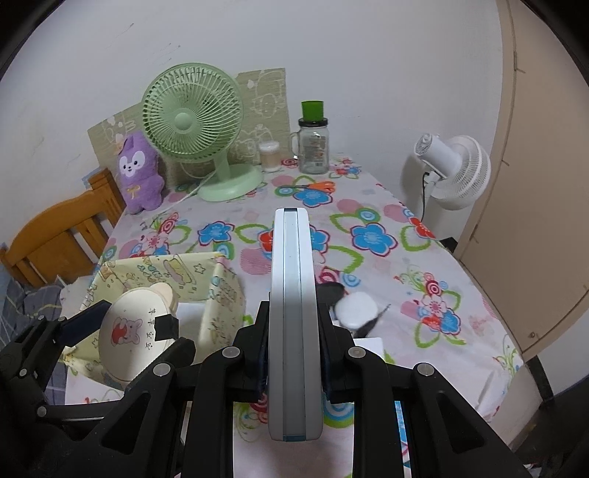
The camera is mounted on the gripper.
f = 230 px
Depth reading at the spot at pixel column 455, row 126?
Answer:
65.7 cm
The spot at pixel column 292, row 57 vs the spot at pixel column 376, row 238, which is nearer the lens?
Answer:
the spot at pixel column 376, row 238
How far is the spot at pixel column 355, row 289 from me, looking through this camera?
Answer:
29.7 cm
